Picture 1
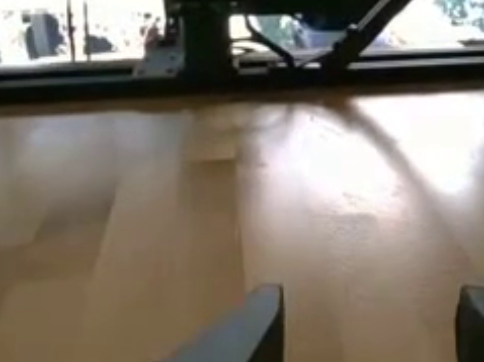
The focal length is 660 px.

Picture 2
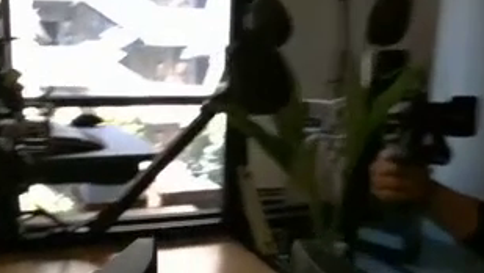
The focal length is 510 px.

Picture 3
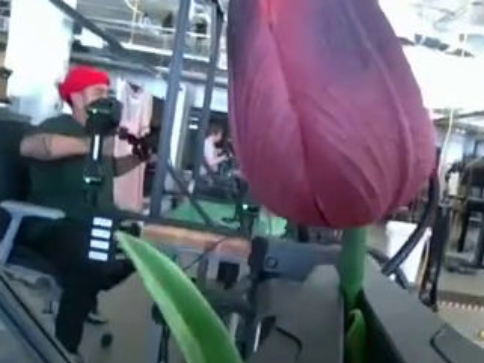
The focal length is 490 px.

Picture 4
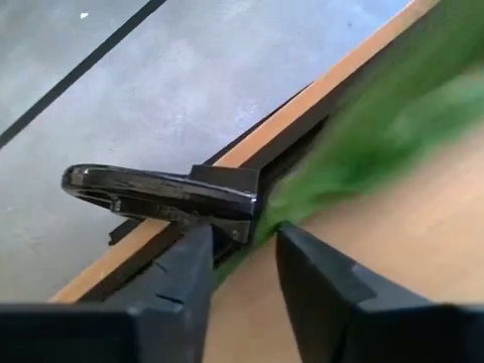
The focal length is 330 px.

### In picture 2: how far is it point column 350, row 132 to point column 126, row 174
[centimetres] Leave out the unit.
80.9

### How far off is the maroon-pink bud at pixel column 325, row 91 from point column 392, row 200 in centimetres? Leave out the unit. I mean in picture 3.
2.2

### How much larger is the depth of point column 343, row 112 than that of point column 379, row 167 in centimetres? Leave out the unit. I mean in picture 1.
12.4

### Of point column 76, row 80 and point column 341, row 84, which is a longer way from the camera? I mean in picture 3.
point column 76, row 80

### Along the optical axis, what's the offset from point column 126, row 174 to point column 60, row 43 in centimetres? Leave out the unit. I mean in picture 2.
197.0

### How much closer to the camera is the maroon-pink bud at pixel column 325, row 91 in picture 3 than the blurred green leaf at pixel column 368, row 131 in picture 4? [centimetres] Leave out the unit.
4.6

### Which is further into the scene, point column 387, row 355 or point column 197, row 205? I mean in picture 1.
point column 197, row 205

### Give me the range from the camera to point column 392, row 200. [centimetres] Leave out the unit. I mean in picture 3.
8.4

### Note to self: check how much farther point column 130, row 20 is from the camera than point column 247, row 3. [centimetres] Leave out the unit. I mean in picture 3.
519.1

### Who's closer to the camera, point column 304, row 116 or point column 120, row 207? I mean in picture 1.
point column 120, row 207

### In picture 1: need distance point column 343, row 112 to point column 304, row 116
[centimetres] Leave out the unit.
4.0

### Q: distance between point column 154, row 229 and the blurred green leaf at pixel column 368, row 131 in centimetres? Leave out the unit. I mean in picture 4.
9.1

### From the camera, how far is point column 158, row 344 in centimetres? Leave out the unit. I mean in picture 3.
181.2

